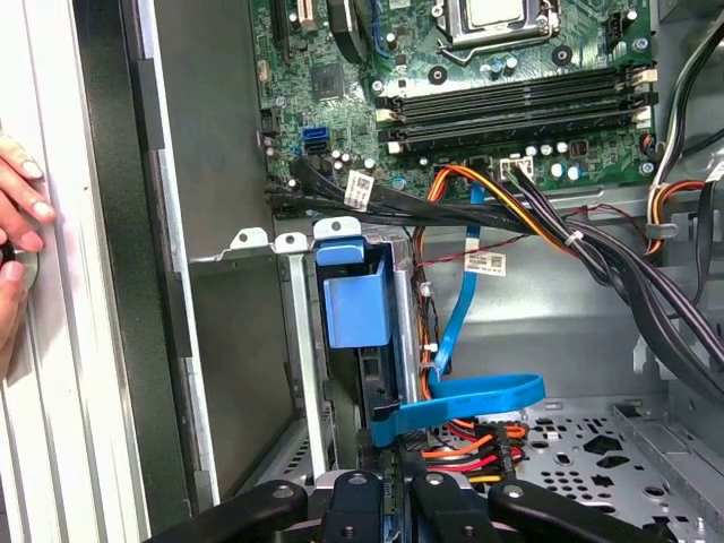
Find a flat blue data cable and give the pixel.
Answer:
(463, 396)

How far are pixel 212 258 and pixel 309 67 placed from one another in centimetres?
18.5

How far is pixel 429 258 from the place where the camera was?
0.318 meters

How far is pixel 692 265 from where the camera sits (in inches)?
9.10

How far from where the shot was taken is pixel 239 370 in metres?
0.244

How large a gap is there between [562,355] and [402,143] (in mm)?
181

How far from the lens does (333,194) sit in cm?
24.3

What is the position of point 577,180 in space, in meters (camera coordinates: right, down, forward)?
(0.135, -0.061, 0.277)

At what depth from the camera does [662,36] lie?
270 millimetres

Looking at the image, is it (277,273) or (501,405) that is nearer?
(501,405)

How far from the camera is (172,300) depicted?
6.51 inches

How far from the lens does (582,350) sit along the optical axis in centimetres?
30.5

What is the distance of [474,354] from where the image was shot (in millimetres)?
319

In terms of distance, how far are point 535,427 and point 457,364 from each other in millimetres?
64

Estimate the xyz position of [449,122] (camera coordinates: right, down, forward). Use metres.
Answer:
(0.056, -0.098, 0.282)

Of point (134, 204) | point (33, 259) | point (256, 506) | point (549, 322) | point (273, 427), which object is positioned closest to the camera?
point (256, 506)

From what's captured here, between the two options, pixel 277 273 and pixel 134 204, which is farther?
pixel 277 273

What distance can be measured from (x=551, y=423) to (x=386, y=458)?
176mm
